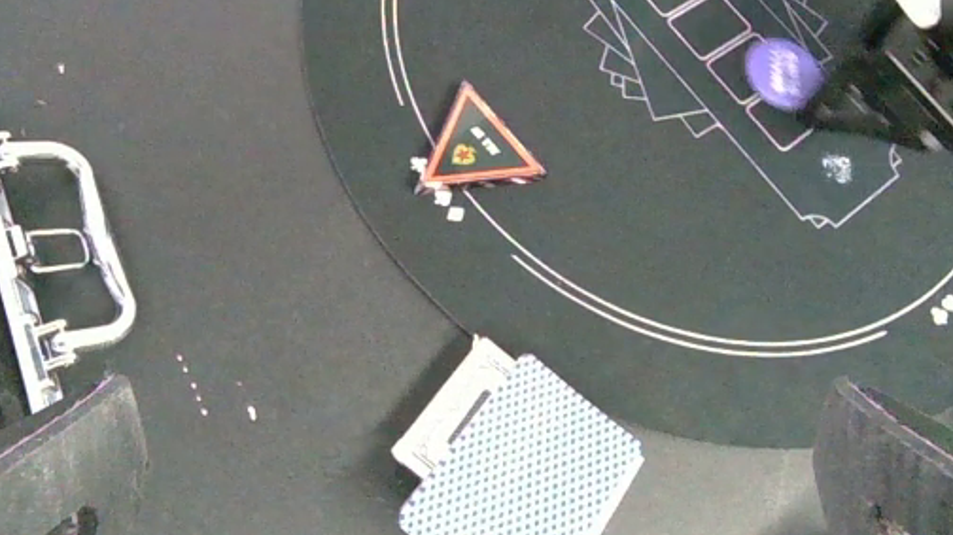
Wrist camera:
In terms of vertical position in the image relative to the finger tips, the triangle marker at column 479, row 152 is further up.
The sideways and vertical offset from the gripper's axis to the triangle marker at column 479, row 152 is 0.2 cm to the left and 8.5 cm down.
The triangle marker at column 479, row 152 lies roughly 29.1 cm from the fingertips.
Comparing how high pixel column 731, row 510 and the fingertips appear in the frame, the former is lower.
